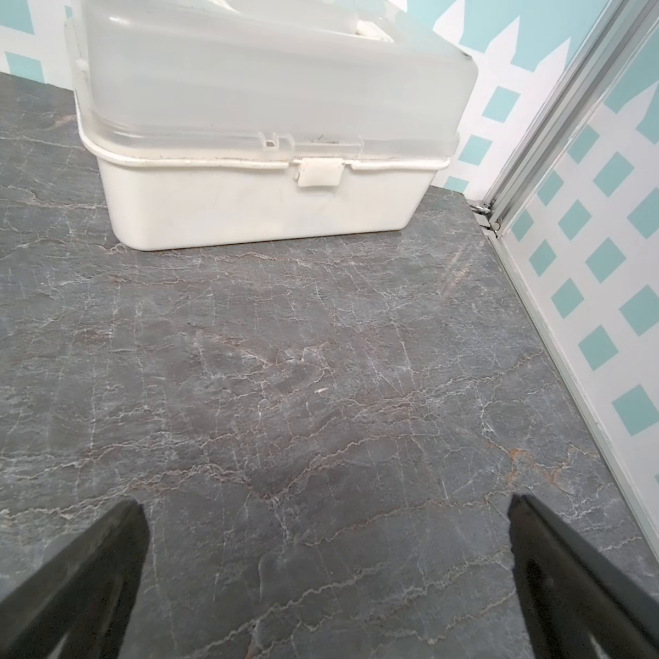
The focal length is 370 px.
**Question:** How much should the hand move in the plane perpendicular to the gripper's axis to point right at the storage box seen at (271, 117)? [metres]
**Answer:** left by 0.033; up by 0.090

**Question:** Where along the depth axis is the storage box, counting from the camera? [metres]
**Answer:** 0.217

